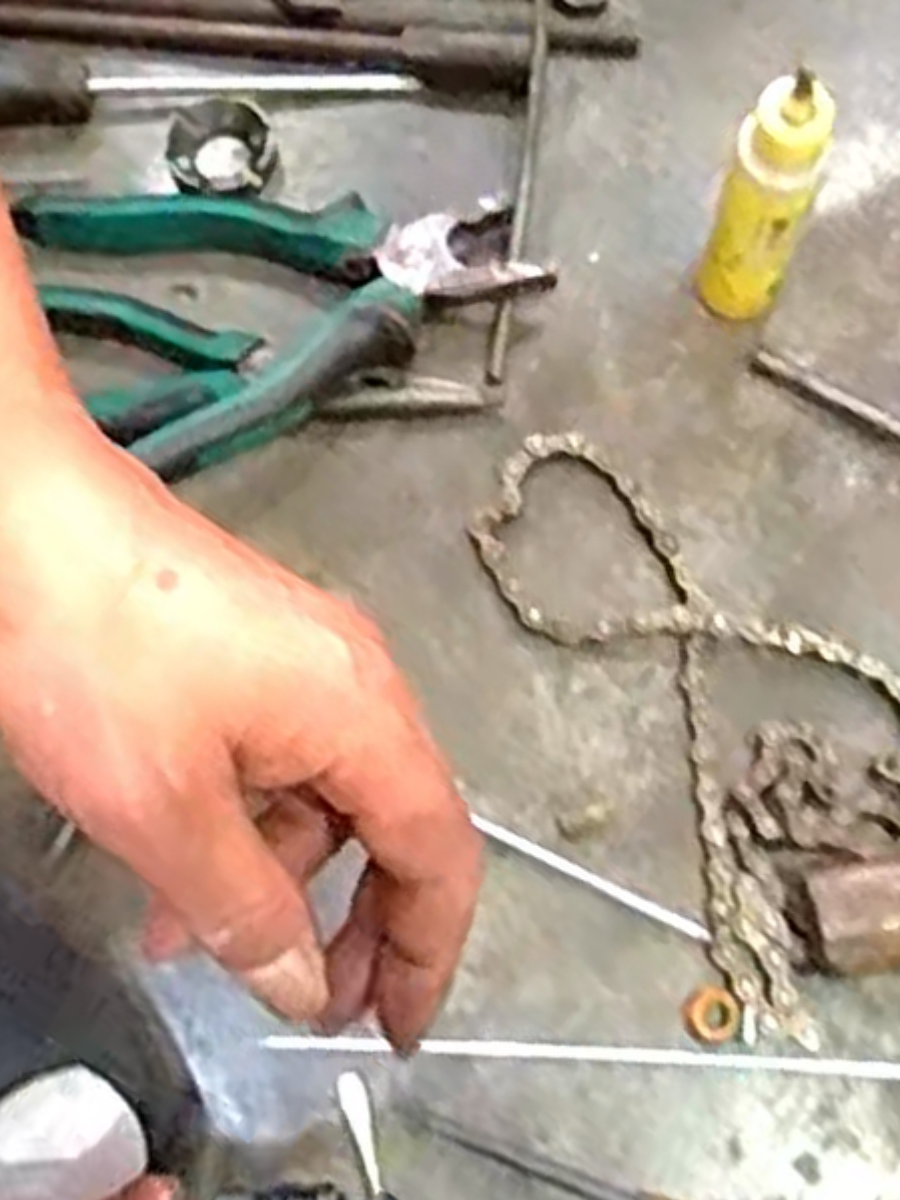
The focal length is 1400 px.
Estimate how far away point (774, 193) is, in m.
0.450
